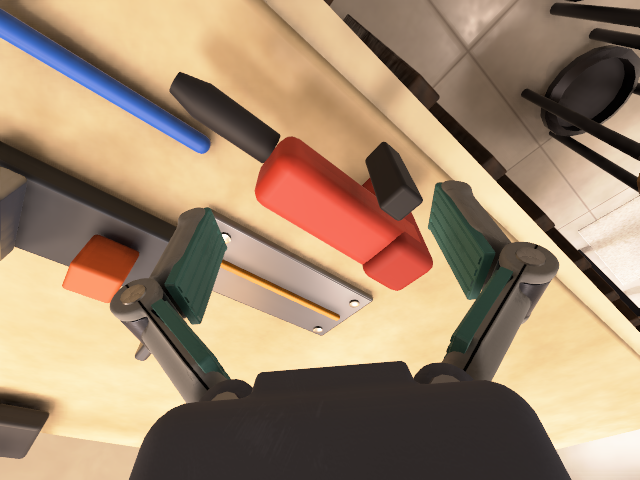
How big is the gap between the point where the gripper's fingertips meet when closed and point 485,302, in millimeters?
76

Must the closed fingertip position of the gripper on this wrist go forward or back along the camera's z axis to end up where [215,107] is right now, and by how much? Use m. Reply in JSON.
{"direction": "forward", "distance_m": 0.074}

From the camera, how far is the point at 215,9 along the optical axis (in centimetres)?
23.1

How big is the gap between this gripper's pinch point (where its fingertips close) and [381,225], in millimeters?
116

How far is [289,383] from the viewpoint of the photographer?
0.197ft

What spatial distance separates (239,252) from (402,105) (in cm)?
25.5

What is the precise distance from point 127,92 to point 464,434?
1.045ft

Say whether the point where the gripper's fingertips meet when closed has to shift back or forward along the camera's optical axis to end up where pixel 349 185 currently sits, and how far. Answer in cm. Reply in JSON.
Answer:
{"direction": "forward", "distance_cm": 10.2}

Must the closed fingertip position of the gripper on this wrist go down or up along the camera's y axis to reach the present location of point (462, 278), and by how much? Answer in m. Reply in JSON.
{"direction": "down", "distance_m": 0.025}

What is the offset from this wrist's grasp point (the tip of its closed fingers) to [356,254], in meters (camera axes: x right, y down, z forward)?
(0.030, 0.023, 0.122)

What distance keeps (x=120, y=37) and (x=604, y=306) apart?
2.559 ft

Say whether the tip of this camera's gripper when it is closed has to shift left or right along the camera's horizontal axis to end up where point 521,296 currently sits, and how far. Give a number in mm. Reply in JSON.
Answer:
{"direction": "right", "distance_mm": 57}

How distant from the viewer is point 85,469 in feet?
7.295

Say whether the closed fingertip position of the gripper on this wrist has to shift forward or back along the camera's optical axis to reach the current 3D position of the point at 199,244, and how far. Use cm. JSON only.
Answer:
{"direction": "back", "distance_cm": 2.1}

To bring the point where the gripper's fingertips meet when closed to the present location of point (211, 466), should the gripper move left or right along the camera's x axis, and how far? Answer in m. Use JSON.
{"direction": "left", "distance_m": 0.019}

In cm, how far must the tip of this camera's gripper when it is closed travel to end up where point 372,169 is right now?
9.8

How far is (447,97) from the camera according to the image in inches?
48.34

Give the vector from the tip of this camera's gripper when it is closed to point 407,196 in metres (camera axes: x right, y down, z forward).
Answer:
(0.052, -0.016, 0.046)

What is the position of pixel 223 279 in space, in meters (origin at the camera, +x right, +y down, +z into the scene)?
(-0.136, 0.056, 0.418)

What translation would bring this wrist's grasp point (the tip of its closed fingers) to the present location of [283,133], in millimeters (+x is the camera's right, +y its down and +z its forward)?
(-38, -95, 161)
